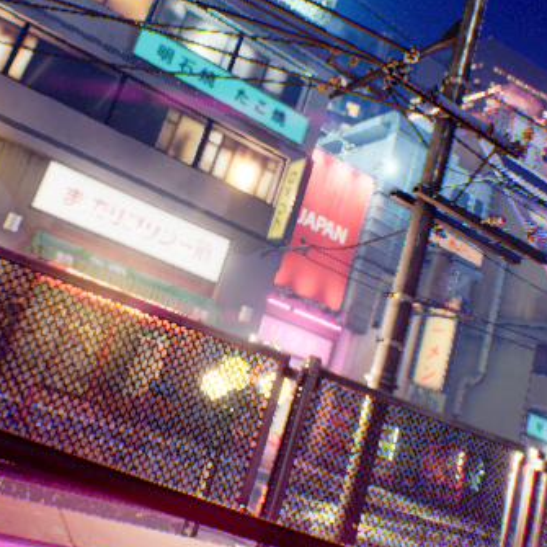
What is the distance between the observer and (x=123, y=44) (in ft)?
42.8

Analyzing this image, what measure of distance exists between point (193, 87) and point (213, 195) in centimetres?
308

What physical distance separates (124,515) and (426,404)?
15.6 metres

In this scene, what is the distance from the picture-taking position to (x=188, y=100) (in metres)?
14.1

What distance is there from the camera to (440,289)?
53.0 ft

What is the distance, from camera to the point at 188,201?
14109 millimetres

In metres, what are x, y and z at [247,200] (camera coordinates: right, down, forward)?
(-0.84, -2.19, 15.09)

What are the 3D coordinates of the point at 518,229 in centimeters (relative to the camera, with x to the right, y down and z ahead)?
(996, -203, 2379)

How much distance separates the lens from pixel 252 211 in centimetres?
1518

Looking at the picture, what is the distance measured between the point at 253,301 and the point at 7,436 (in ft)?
47.5

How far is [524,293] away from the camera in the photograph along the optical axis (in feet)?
74.2

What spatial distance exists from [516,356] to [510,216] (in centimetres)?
613

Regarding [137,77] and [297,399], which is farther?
[137,77]

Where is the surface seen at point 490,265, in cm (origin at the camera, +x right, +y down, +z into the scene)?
(900, -54, 2430)

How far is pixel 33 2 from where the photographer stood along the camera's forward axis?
1177cm

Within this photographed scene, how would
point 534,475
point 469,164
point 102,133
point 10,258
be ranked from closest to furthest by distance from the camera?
point 10,258
point 534,475
point 102,133
point 469,164

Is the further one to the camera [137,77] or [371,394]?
[137,77]

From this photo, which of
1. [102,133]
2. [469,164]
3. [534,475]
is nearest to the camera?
[534,475]

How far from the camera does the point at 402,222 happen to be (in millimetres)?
20077

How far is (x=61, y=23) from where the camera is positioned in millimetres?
12160

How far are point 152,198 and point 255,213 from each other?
317 centimetres

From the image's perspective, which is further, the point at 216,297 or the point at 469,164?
the point at 469,164

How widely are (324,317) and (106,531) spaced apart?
1676cm
